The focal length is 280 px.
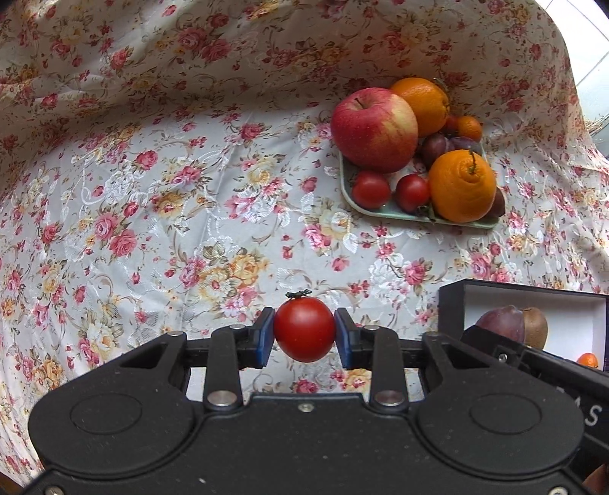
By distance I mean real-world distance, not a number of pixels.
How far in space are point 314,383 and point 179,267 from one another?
14.1 cm

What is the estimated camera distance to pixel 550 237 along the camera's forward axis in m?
0.276

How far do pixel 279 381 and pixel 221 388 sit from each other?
15.1 cm

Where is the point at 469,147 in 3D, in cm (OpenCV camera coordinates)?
(17.4, -10.7, 25.6)

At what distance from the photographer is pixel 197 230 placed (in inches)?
8.91

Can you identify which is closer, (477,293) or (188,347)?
(188,347)

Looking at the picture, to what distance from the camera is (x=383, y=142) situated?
204 mm

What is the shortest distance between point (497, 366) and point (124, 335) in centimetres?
24.6

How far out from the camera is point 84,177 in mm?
228

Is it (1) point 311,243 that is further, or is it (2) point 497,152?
(2) point 497,152

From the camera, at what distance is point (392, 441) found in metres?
0.046

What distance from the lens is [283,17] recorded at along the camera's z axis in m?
0.189

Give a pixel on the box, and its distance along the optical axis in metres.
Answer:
[452, 308], 0.206 metres

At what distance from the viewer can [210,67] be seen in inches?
9.03

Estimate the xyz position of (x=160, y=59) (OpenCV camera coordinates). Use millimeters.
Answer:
(-146, -186, 207)

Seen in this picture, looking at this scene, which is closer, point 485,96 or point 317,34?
point 317,34

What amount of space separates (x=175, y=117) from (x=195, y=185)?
9.8 centimetres

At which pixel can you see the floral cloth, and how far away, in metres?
[152, 228], 0.222 metres

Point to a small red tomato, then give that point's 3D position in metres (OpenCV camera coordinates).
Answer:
(303,327), at (-0.002, 0.036, 0.127)

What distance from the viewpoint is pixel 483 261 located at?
252 mm
